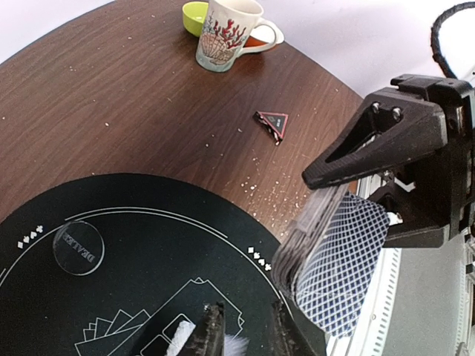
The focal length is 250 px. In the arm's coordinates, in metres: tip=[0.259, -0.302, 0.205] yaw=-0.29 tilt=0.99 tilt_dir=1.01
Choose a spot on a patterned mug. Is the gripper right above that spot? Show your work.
Patterned mug: at (231, 18)
Spot straight below the gripper: (185, 309)
Error right in the picture ≈ 0.000 m
Error up in the picture ≈ 0.388 m
Picture right, in the arm's axes = (cos(yaw), sin(yaw)) = (cos(-0.29), sin(-0.29)) = (0.958, -0.286)
Picture up, in the arm's axes = (-sin(yaw), cos(yaw)) = (0.286, 0.958)
Move = error right × picture right + error up × picture up = 0.000 × (0.958, -0.286) + 0.388 × (0.286, 0.958) = (0.111, 0.372) m
Goal = tip + move = (0.259, -0.302) + (0.111, 0.372) = (0.370, 0.070) m
Length of the move = √(0.111² + 0.372²) = 0.388 m
Lined up (within 0.02 m)? 0.388 ≥ 0.02, so no
